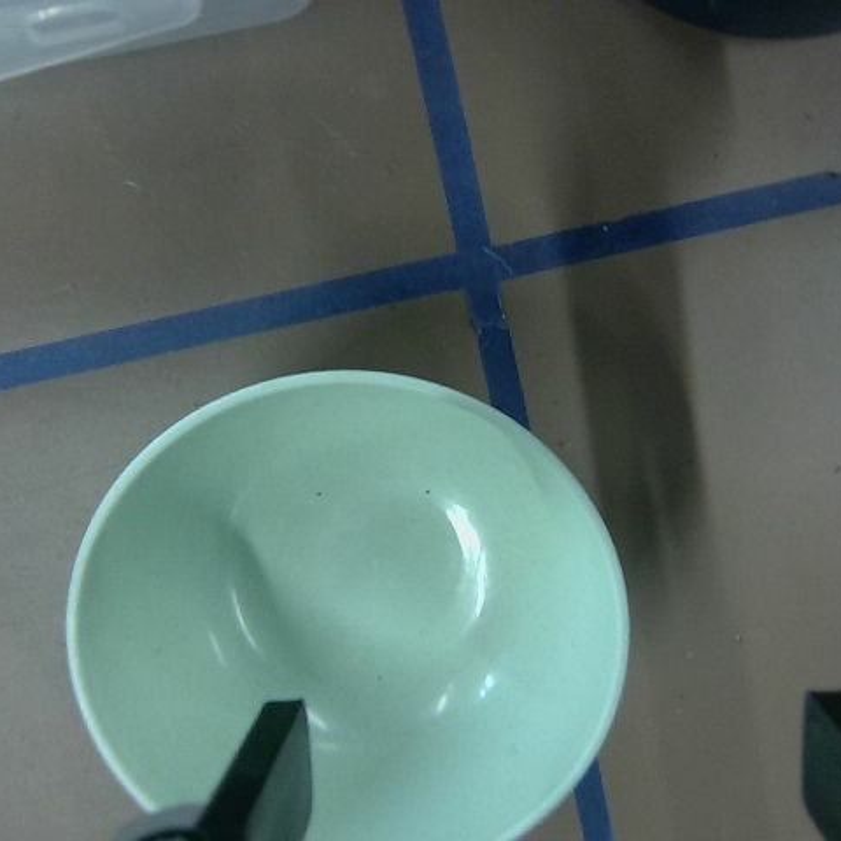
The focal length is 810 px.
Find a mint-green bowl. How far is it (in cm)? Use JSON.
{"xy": [356, 544], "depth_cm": 24.1}
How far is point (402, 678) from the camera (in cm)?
24.8
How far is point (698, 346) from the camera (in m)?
0.241
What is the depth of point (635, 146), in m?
0.230
